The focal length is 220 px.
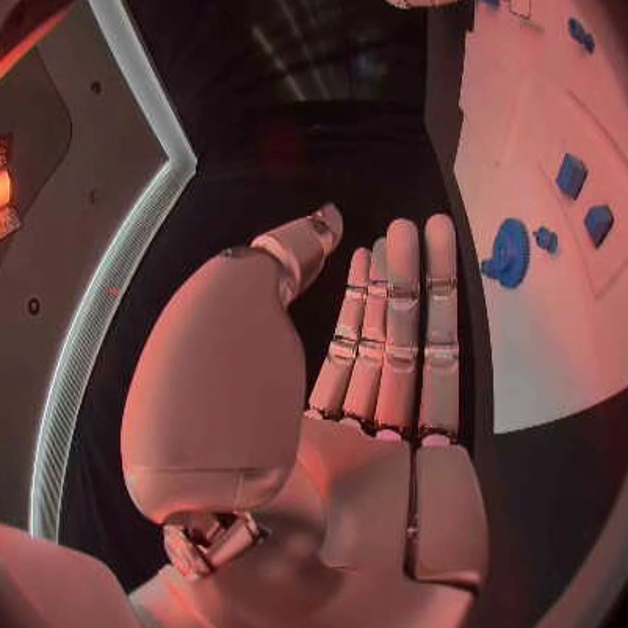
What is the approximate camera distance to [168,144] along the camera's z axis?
43.34 inches

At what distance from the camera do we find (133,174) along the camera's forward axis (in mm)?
926

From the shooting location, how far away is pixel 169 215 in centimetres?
110.1

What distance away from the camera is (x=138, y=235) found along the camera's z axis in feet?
3.146

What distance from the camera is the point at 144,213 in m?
0.987

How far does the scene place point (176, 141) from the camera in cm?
115.2

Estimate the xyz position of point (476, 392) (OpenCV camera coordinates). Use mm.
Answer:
(244, 97, 257)

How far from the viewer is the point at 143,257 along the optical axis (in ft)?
3.263

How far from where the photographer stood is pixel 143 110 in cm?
89.6

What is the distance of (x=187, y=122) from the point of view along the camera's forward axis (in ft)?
3.852
